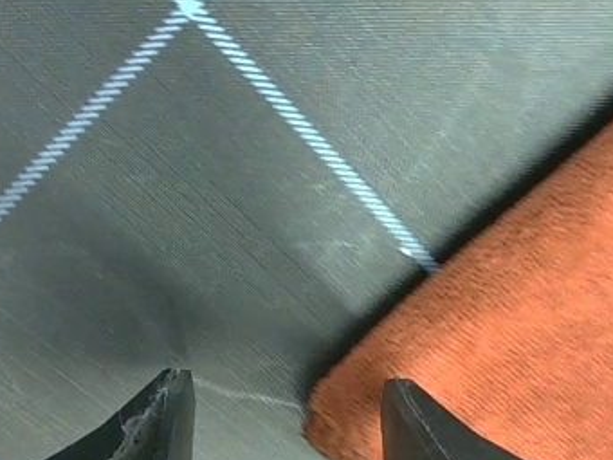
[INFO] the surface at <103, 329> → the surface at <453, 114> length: 8.7 cm
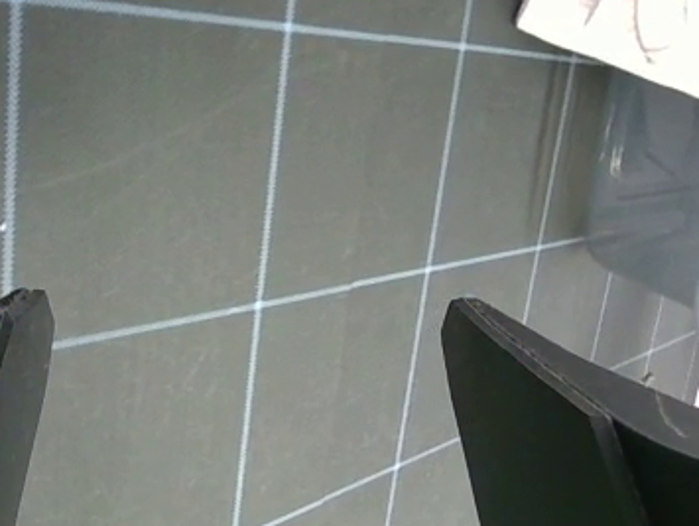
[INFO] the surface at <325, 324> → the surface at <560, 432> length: 24.7 cm
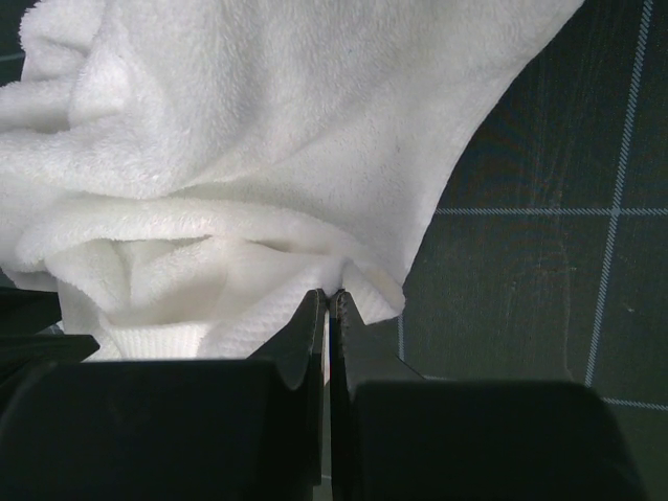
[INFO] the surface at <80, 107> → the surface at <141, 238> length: 7.3 cm
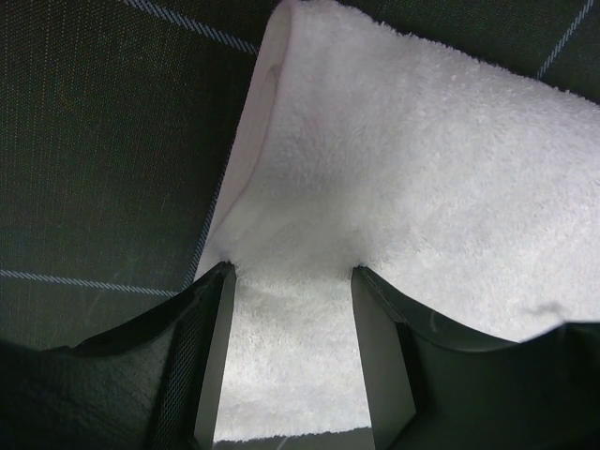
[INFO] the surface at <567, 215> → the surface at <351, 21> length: 12.7 cm
